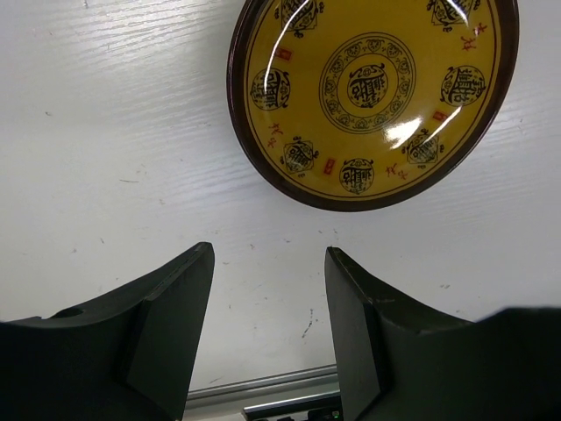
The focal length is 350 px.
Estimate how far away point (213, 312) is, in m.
0.296
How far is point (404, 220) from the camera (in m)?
0.255
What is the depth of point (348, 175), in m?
0.215
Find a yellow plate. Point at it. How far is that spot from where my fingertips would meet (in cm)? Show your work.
Where the fingertips would meet: pixel (266, 252), depth ≈ 14.9 cm
Yellow plate: pixel (361, 98), depth ≈ 19.3 cm
Forward = object depth - fingertip depth = 19.3 - 14.9 = 4.4 cm
Right of the fingertips ≈ 5.2 cm
Down from the fingertips ≈ -8.1 cm
Distance = sqrt(forward^2 + right^2 + down^2) = sqrt(4.4^2 + 5.2^2 + (-8.1)^2) = 10.6 cm
